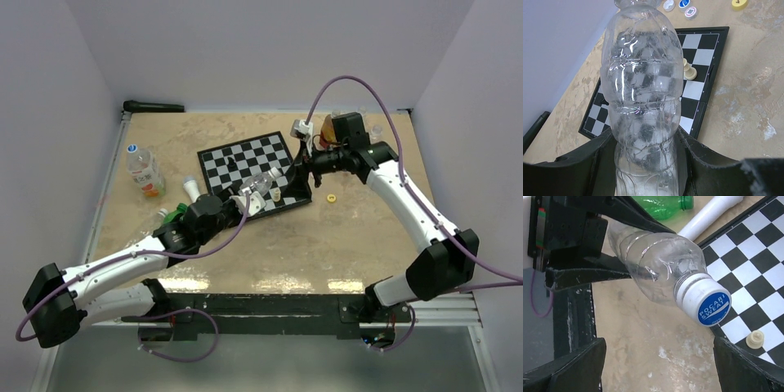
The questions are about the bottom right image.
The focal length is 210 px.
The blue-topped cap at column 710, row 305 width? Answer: Approximately 3.6 centimetres.
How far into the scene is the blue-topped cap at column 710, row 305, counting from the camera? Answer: Approximately 13.1 centimetres.
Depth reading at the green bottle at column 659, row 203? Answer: Approximately 43.9 centimetres.
